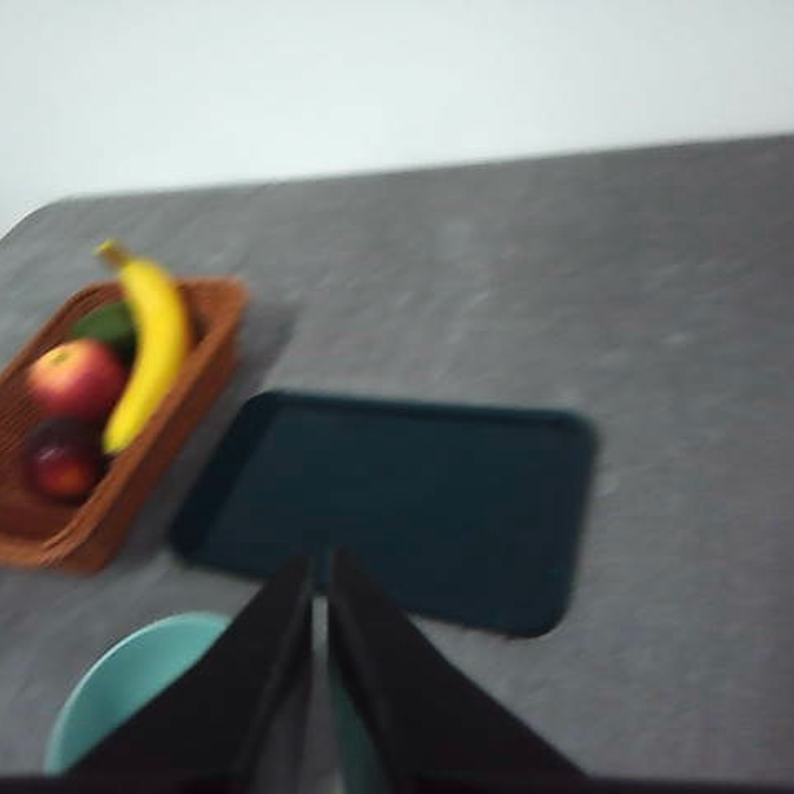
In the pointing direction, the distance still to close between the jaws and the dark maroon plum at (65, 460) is 375 mm.
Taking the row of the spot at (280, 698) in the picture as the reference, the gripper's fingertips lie above it.
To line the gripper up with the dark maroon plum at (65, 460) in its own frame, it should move 178 mm left and 164 mm down.
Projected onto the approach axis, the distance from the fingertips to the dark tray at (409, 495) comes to 323 mm.
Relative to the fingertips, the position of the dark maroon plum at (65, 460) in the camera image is higher.
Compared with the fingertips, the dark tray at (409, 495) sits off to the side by 61 mm right.
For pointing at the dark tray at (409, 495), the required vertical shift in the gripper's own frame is down.
